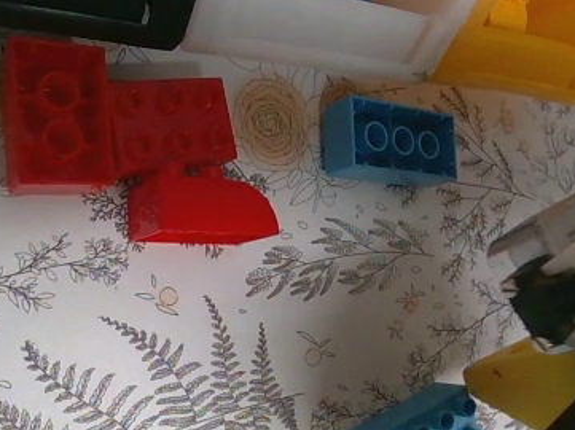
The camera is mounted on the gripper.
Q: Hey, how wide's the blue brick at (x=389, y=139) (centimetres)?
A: 3.5 centimetres.
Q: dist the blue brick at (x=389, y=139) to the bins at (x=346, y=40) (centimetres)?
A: 5.1 centimetres.
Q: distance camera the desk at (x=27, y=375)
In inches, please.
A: 8.4 inches.
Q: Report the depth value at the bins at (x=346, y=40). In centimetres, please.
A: 24.6 centimetres.
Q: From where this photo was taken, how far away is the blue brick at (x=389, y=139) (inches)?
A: 10.9 inches.
